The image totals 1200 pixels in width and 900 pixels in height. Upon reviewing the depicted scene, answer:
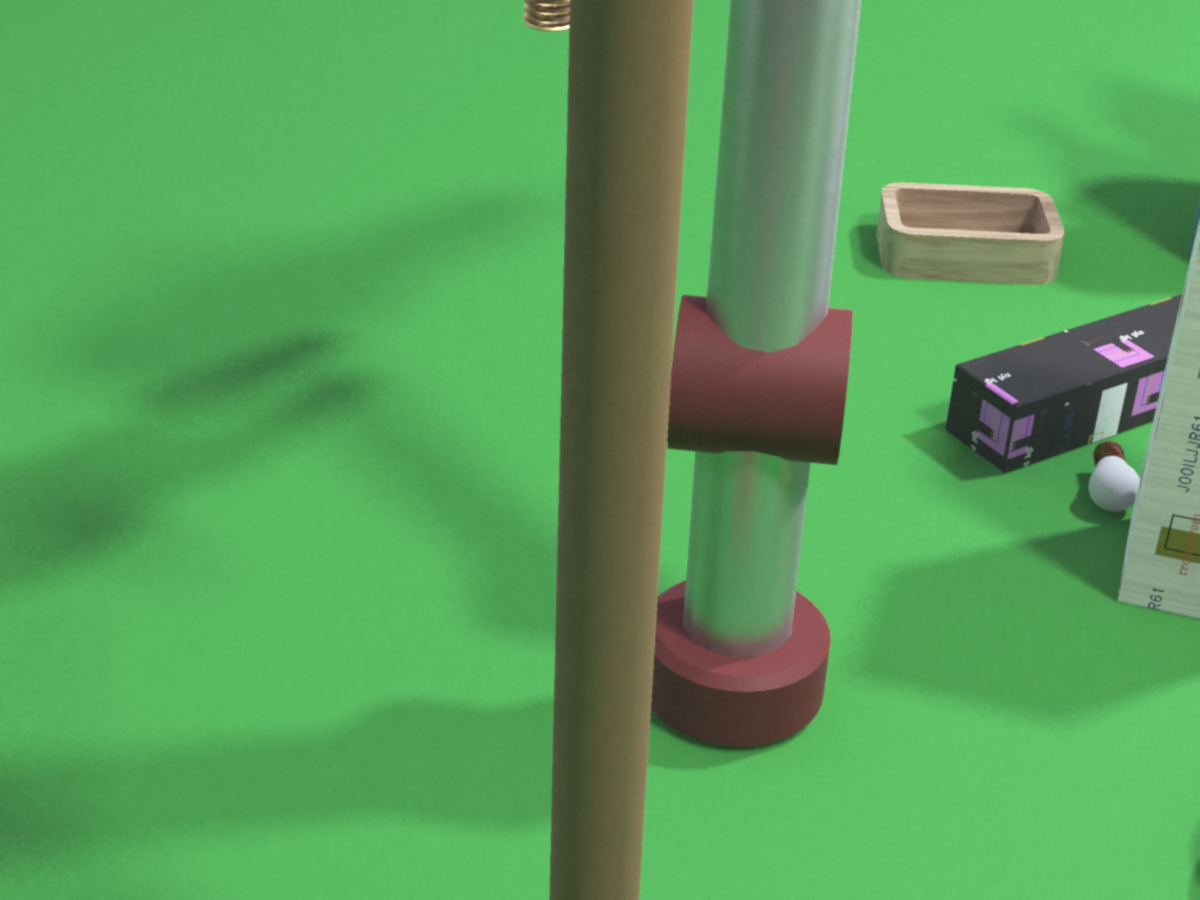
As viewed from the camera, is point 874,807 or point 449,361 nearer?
point 874,807

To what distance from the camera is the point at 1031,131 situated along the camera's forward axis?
3.982ft

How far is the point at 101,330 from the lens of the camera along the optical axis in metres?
0.963

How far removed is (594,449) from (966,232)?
0.668 m

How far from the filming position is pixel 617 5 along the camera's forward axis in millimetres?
347

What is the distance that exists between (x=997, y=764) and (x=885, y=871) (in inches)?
2.97

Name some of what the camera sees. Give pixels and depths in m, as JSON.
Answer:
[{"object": "bulb", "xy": [1112, 478], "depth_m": 0.841}]

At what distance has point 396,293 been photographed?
3.300ft

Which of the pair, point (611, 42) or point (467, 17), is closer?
point (611, 42)

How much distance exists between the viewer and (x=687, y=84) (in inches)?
14.34

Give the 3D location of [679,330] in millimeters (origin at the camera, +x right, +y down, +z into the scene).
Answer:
(27, -41, 642)

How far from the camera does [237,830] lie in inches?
26.39

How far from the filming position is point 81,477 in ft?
2.796

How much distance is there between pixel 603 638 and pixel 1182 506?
411 mm

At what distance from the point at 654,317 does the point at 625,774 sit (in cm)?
12.7

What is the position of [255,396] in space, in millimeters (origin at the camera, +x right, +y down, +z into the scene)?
(-168, -26, 915)

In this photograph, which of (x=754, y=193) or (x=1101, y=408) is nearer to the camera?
(x=754, y=193)

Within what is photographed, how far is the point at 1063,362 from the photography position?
0.891 m
